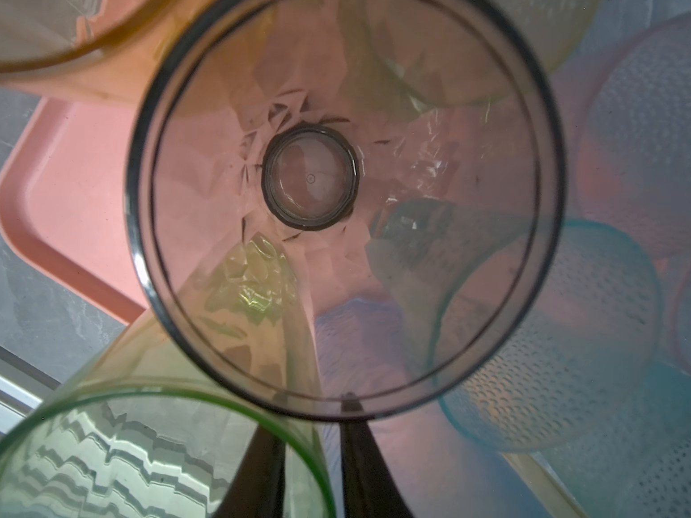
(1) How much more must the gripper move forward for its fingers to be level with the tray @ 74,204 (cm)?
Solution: 11 cm.
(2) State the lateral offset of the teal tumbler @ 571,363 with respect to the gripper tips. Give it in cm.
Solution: My estimate is 9 cm to the right.
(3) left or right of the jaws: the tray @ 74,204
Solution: Confirmed: left.
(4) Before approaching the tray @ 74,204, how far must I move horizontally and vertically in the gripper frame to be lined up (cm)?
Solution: It's 15 cm to the left and 3 cm up in the gripper's frame.
